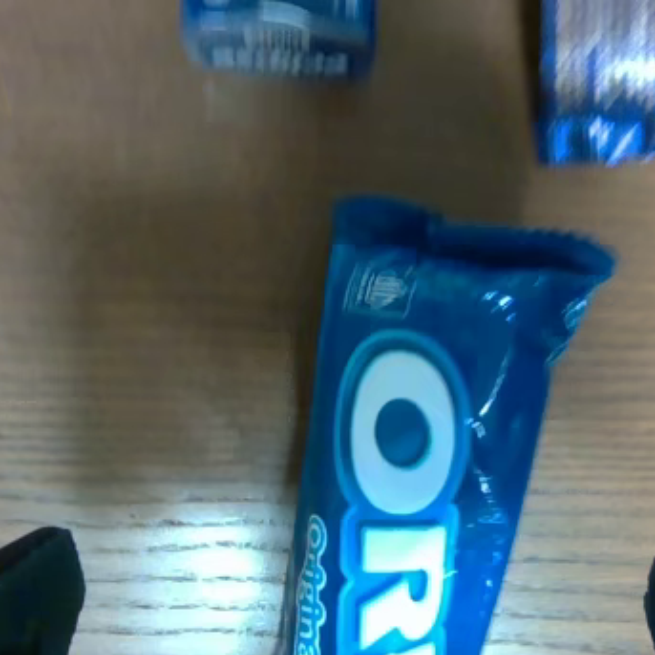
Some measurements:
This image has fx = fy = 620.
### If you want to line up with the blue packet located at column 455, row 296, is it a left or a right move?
right

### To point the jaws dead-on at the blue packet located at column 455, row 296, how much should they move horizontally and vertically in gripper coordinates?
right by 2 centimetres and up by 3 centimetres

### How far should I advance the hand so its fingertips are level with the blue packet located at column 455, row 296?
3 centimetres

